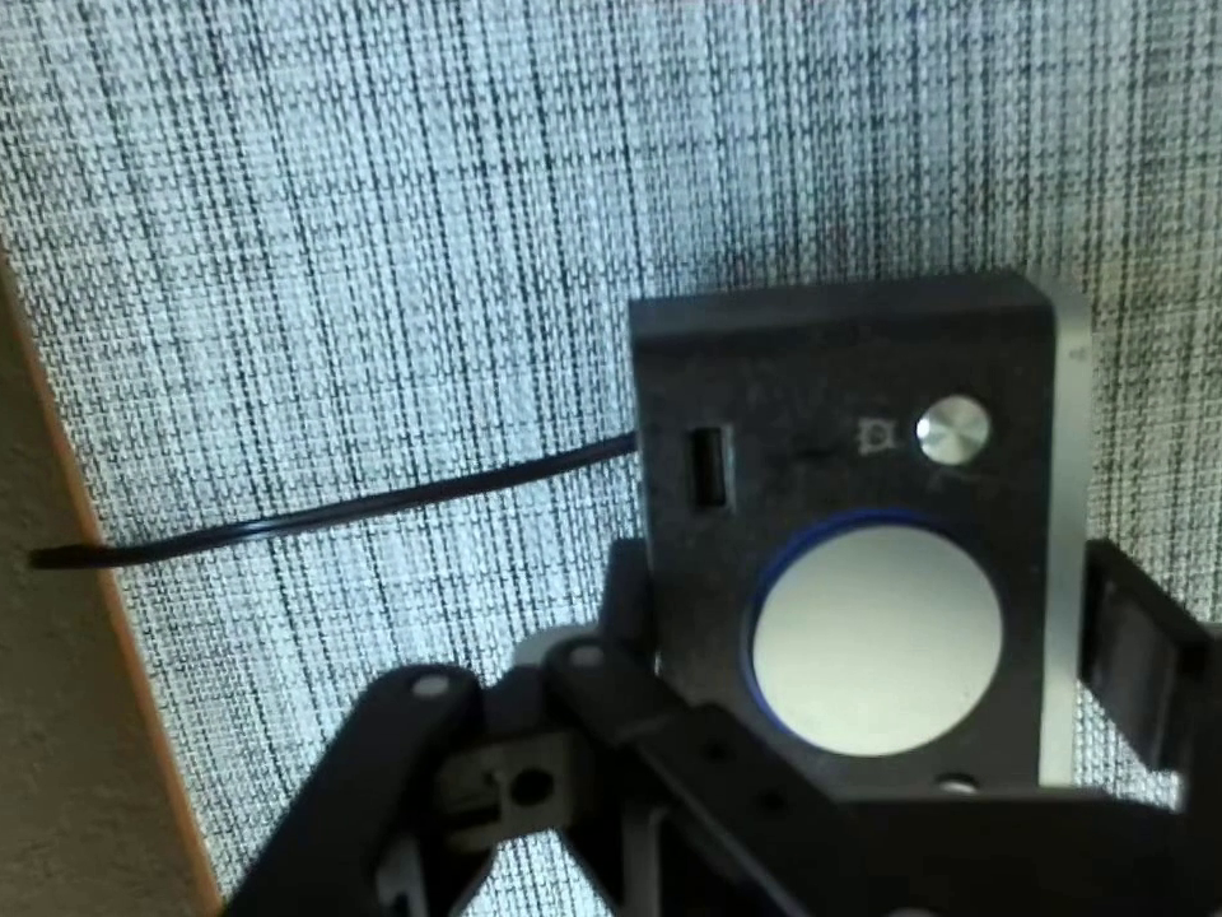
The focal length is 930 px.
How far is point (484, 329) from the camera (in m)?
0.191
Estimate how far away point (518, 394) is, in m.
0.196
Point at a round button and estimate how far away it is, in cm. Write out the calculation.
Position in the image: (880, 615)
Edge pixels: (752, 640), (1001, 640)
Size in the image = 1001 - 752 = 249 px
Real size ~ 3.7 cm
Distance = focal length * real size / size in the image = 930 * 3.7 / 249 = 13.8 cm
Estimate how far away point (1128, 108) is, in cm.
18.5
